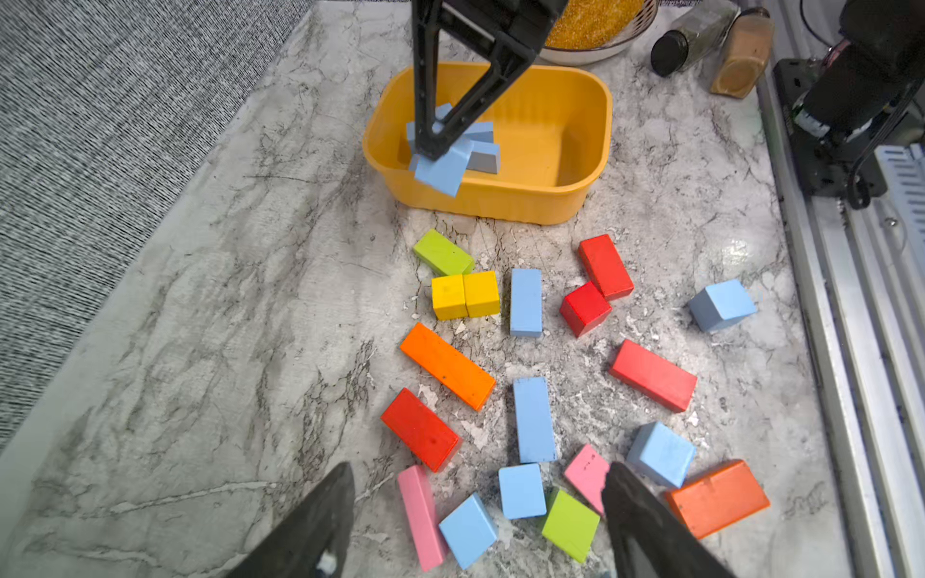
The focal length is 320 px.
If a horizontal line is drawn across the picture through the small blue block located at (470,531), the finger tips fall above it.
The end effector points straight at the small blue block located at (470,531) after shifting 0.2 cm to the left and 14.0 cm down.
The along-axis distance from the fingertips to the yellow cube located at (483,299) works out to 18.6 cm.
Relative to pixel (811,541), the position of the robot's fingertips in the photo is higher.
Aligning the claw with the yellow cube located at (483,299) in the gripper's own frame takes 1.0 cm to the right and 4.4 cm down.
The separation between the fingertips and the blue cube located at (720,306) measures 26.2 cm.
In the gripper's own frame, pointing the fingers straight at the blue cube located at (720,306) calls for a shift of 19.9 cm to the right and 3.8 cm down.
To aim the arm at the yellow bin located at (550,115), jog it 9.2 cm to the right and 9.1 cm up.
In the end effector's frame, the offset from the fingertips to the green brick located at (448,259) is 2.3 cm to the left, 2.7 cm down and 23.3 cm forward.
